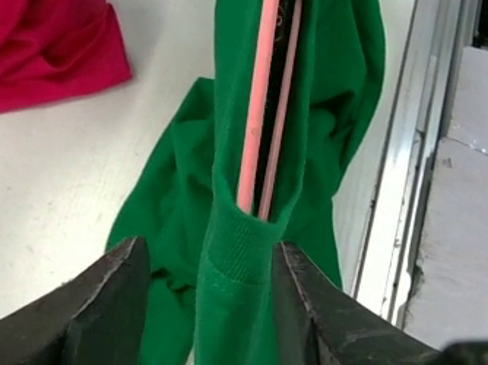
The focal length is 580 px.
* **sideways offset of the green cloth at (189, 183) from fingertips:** Left by 2.6 cm
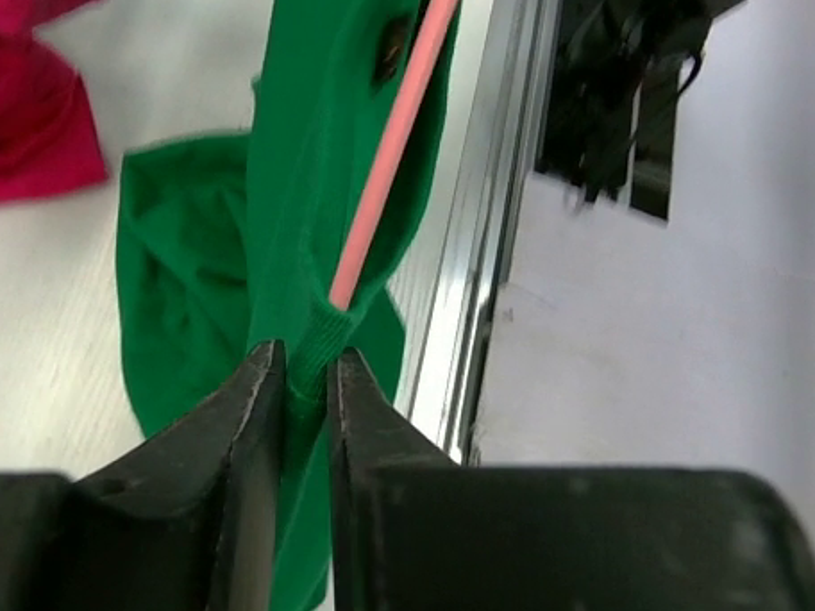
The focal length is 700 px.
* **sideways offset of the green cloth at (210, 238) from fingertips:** Left by 7.0 cm
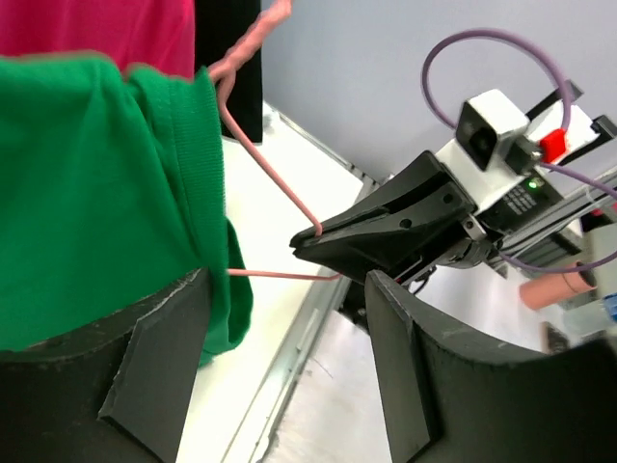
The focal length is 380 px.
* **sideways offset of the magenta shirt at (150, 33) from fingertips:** Left by 12.6 cm
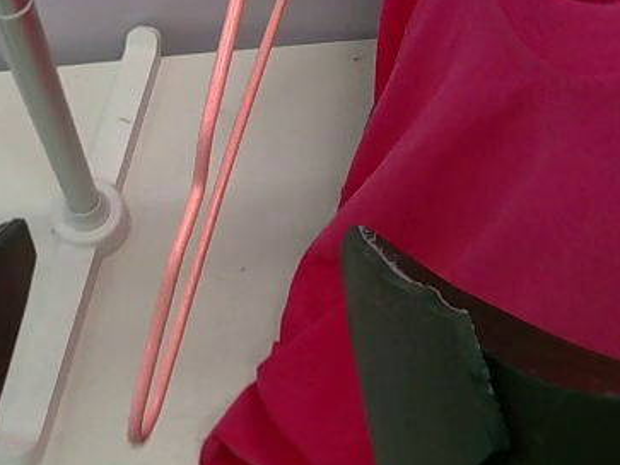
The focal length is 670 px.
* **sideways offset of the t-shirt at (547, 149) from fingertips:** Right by 10.7 cm
